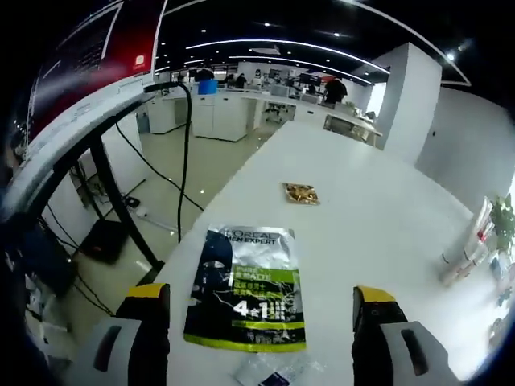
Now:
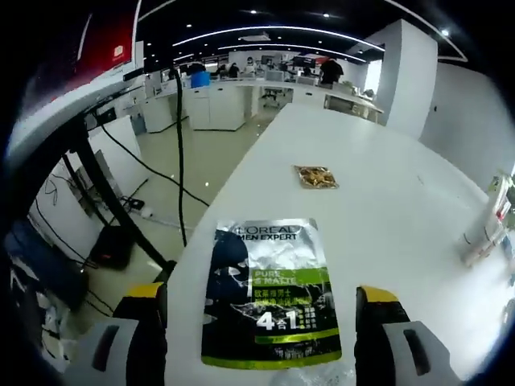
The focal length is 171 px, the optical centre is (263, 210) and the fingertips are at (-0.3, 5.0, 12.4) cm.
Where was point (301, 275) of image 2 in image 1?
[275, 274]
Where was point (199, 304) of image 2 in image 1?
[187, 289]
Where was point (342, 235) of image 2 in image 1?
[316, 245]
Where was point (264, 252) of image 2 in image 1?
[246, 252]
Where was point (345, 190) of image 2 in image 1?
[327, 207]
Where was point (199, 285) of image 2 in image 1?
[189, 274]
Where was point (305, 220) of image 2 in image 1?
[284, 230]
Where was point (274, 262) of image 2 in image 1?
[254, 261]
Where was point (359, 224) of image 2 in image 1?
[334, 237]
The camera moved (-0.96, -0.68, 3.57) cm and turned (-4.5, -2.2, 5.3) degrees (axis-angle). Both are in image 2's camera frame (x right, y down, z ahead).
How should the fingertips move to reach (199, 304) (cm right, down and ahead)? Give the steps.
In image 1: (187, 289)
Lens distortion: large, but it mostly cancels out here
Without the rotation = (187, 289) rotated by (4.5, 2.2, -5.3) degrees = (204, 278)
Shift in y = 278 - 304 = -26 px
Pixels from centre = 278 - 210 = 68 px
Depth = (focal length · move down - pixels from centre · move ahead) / shift = (171 · (-0.68) - 68 · 3.57) / (-26) = (-116.28 - 242.76) / (-26) = -359.04 / (-26) = 13.8 cm
Right of the camera ≈ -6.2 cm
Down from the camera ≈ 9.1 cm
From the fingertips = (right, down, depth) - fingertips = (-6.2, 9.1, 13.8) - (-0.3, 5.0, 12.4) = (-5.9, 4.1, 1.4) cm
If I closed now, would that point be between the fingertips? no
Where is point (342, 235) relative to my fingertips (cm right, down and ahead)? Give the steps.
In image 1: (316, 245)
Lens distortion: too large to triangulate
Depth ≈ 19.4 cm
Right of the camera ≈ 9.8 cm
Down from the camera ≈ 3.1 cm
From the fingertips = (right, down, depth) - fingertips = (9.8, 3.1, 19.4) - (-0.3, 5.0, 12.4) = (10.1, -1.9, 7.0) cm
If I closed now, would that point be between the fingertips? no
